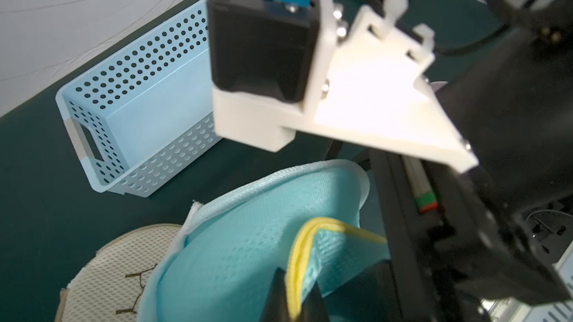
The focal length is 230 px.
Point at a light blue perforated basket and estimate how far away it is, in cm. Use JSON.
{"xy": [135, 107], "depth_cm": 44.3}
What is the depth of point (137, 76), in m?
0.431
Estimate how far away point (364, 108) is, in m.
0.081
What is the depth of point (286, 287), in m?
0.081
